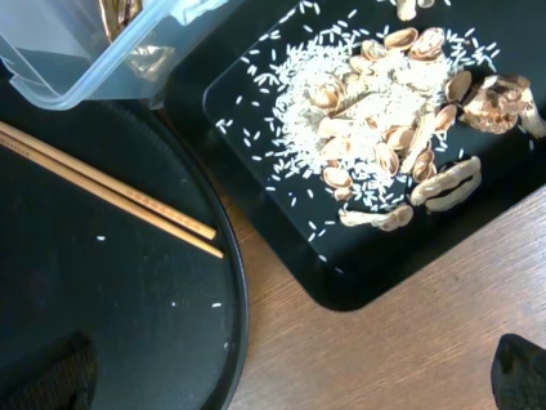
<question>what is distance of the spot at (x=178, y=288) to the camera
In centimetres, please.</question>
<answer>32.8 cm</answer>
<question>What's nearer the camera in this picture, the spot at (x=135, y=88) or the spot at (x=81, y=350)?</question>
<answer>The spot at (x=81, y=350)</answer>
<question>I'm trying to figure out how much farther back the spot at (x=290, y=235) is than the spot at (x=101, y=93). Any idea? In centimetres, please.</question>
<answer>6.4 cm</answer>
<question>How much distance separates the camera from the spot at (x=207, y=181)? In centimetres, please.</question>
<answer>30.2 cm</answer>
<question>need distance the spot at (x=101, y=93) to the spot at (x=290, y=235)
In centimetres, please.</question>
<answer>14.8 cm</answer>
